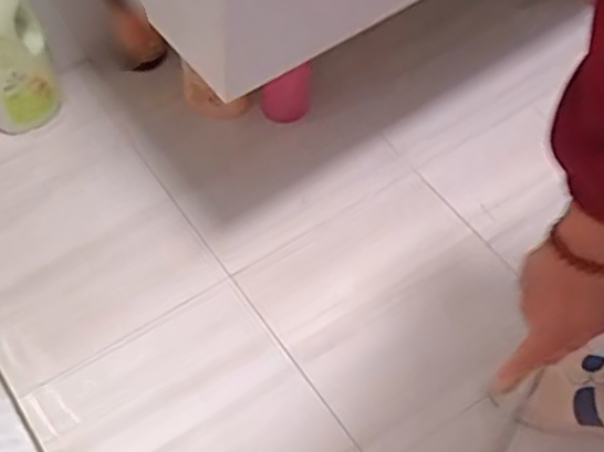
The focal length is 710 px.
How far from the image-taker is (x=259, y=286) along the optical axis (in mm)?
908

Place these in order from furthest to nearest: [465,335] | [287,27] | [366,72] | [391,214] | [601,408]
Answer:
1. [366,72]
2. [391,214]
3. [465,335]
4. [601,408]
5. [287,27]

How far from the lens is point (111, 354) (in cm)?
84.6

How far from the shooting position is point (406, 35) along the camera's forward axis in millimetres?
1101

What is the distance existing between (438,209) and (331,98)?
24.1 centimetres

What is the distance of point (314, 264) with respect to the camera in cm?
92.6

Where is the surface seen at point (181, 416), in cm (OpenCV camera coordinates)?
(-13.9, 22.1, 79.9)

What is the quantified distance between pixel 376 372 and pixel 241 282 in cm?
20.8

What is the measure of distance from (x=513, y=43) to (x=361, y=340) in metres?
0.586

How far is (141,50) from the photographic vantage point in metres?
1.088

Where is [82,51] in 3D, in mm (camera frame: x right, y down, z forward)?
(-312, -245, 1020)

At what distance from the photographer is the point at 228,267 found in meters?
0.920

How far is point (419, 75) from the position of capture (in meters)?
1.140

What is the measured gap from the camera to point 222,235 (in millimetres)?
944

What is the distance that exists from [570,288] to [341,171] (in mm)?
504

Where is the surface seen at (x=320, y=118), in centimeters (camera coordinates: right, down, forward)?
(2.4, -15.6, 109.0)

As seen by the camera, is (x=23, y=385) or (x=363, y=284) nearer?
(x=23, y=385)

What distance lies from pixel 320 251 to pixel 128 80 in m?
0.411

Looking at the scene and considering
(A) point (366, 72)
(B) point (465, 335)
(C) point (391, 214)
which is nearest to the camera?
(B) point (465, 335)

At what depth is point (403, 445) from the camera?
0.794 meters

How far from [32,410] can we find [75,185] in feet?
1.134

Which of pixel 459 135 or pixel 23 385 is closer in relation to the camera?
pixel 23 385

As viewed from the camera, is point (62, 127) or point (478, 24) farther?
point (478, 24)
